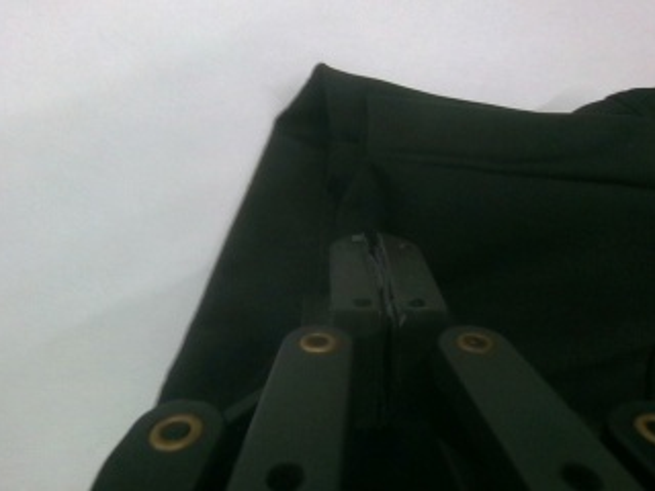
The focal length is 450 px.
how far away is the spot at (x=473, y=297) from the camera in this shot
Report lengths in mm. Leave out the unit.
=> 109
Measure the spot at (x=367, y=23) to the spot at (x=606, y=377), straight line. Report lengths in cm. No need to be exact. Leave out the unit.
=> 13
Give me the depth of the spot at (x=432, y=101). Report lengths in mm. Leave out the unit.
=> 135
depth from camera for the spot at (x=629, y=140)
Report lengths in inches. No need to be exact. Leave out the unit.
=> 6
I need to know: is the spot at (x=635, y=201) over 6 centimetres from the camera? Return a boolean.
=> True
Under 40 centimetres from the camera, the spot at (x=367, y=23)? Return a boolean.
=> True
